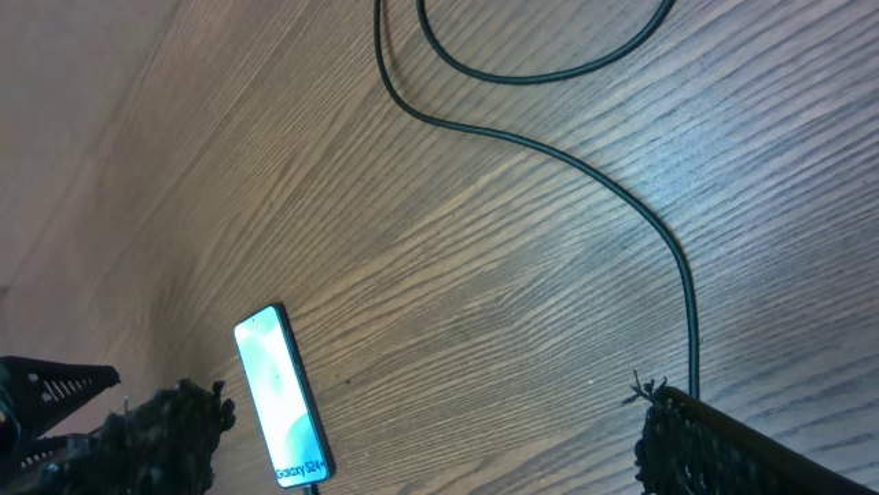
> How far forward of the tool tip is the phone near (x=289, y=417), along the tool axis in metres?
approx. 0.223m
> What's the lateral misalignment of the phone near (x=289, y=417) relative to the jaws in metres?
0.132m left
> To point directly at the phone near (x=289, y=417), which way does the arm need to shift in the wrist camera view, upward or downward?
down
